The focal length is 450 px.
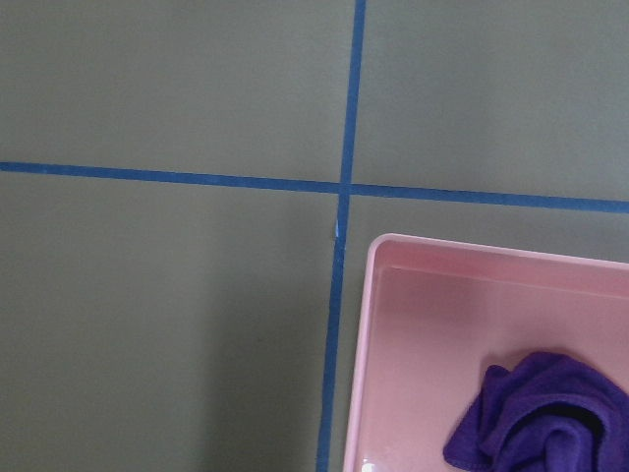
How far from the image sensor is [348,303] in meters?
0.39

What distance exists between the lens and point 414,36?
425 mm

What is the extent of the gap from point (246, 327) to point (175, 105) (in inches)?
8.76

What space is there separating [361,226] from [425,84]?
0.475 feet

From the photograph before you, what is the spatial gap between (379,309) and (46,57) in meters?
0.41

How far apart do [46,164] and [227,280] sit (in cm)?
21.6

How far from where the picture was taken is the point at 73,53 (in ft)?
1.50

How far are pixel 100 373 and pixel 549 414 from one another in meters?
0.36

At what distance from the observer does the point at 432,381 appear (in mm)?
372

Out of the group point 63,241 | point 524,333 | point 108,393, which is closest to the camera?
point 524,333

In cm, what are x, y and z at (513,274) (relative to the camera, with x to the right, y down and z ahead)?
(15.0, 3.1, 34.5)

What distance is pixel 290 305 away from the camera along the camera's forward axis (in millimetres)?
396

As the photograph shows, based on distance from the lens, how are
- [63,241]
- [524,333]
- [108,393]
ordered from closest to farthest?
[524,333]
[108,393]
[63,241]

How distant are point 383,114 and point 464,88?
0.08 m

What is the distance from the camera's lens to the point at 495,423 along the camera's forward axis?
1.105ft

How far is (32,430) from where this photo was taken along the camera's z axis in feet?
1.30

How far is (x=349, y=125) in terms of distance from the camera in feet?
1.37

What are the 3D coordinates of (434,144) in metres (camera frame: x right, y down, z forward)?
(0.106, -0.081, 0.406)

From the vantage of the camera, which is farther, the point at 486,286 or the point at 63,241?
the point at 63,241

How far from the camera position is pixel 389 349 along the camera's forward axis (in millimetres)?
379

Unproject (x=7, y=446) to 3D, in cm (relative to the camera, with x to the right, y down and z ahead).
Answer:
(-27.2, 18.7, 39.8)

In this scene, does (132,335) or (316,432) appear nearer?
(316,432)

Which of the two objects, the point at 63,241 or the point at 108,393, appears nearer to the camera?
the point at 108,393
